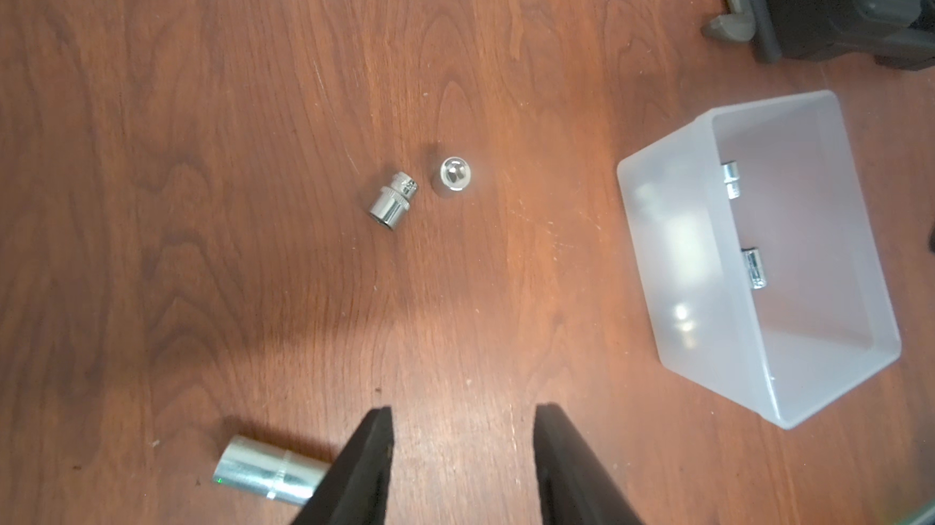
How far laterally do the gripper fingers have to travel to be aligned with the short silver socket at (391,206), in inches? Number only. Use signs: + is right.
-1.5
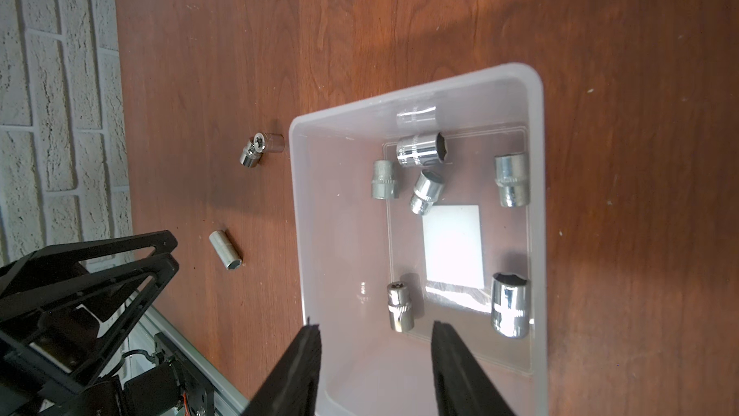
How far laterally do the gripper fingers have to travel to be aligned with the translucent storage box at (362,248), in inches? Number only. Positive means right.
-0.4
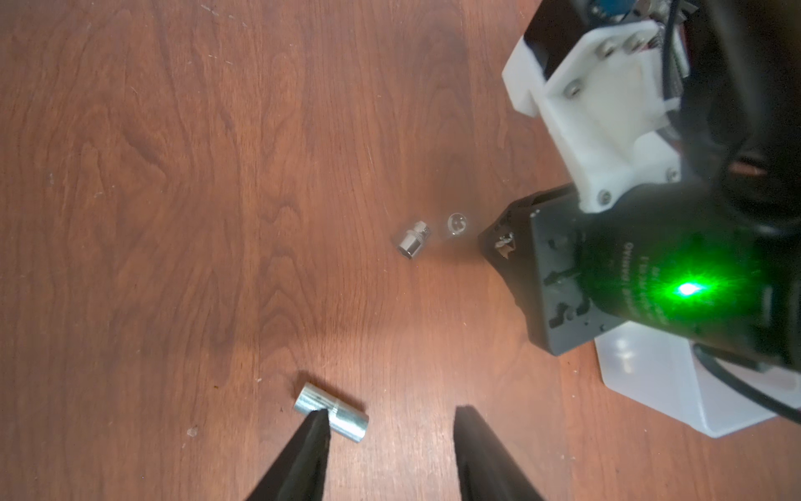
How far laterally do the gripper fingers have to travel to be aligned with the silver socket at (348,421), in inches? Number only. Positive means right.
-1.1
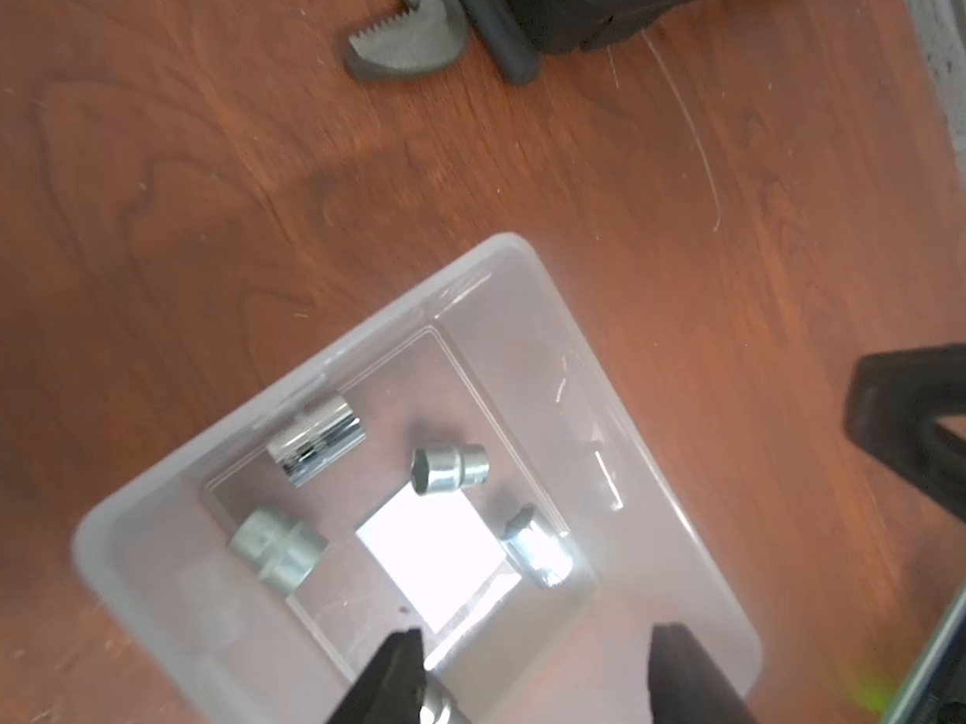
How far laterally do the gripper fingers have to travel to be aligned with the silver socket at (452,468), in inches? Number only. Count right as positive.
-1.3
